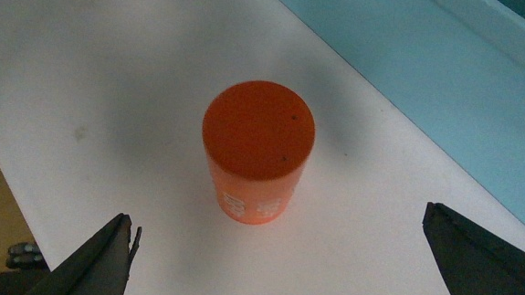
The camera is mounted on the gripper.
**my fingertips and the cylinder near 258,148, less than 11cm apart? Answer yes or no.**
Yes.

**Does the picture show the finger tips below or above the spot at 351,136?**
Below.

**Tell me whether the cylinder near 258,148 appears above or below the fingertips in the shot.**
Above.

